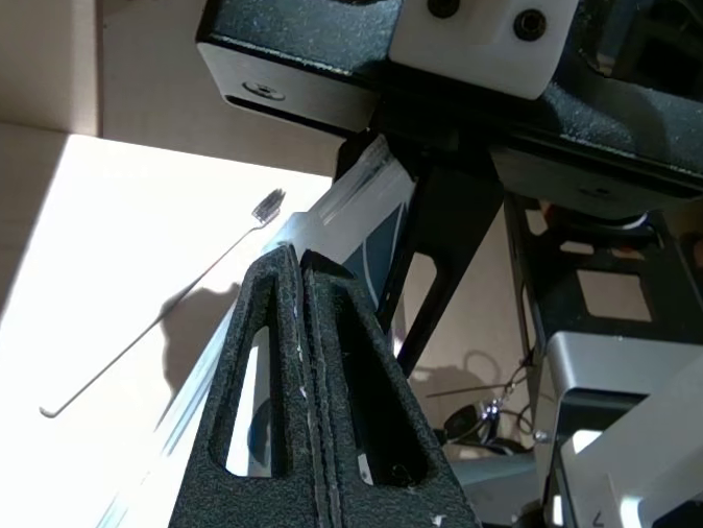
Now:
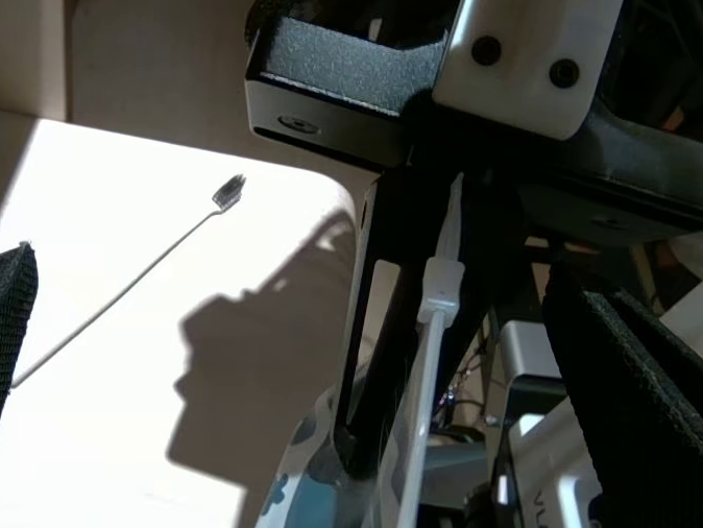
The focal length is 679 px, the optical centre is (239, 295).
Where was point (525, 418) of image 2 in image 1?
[579, 435]
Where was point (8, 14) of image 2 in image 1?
[39, 27]
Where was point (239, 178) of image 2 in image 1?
[278, 193]
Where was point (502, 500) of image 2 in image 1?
[556, 521]
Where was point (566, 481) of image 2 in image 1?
[629, 502]
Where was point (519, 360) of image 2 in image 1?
[570, 373]
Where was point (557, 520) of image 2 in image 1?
out of view
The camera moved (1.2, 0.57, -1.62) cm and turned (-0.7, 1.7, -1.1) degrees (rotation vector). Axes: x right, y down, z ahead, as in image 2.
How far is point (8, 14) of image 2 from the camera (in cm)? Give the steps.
Same point in image 1: (39, 27)
Lens distortion: small
Without the rotation = (39, 27) rotated by (0.7, -1.7, 1.1) degrees = (21, 11)
Disparity in x = 21 - 8 = 13 px
Pixels from centre = 21 - 239 = -218 px
Depth = (focal length × move right - pixels from centre × move ahead) / disparity = (679 × 1.2 - (-218) × (-1.62)) / 13 = (814.8 - 353.16) / 13 = 461.64 / 13 = 35.5 cm
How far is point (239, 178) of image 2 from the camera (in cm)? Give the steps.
Same point in image 1: (278, 193)
Lens distortion: small
Without the rotation = (278, 193) rotated by (0.7, -1.7, 1.1) degrees = (260, 185)
Disparity in x = 260 - 239 = 21 px
Pixels from centre = 260 - 239 = 21 px
Depth = (focal length × move right - pixels from centre × move ahead) / disparity = (679 × 1.2 - 21 × (-1.62)) / 21 = (814.8 - (-34.02)) / 21 = 848.82 / 21 = 40.4 cm
